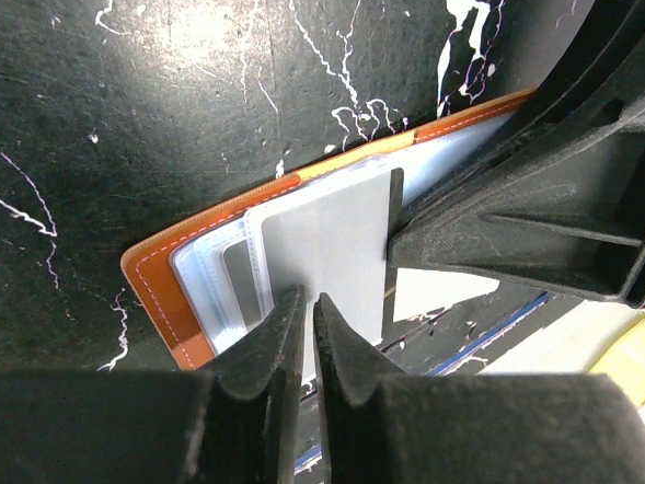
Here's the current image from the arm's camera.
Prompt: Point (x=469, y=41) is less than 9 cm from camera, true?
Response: No.

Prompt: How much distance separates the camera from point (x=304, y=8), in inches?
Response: 4.2 in.

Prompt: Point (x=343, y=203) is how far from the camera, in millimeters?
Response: 143 mm.

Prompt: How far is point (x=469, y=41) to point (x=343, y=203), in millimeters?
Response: 69 mm.

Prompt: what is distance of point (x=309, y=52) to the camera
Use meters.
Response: 0.113 m.

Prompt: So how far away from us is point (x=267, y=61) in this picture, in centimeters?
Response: 10.8 cm.

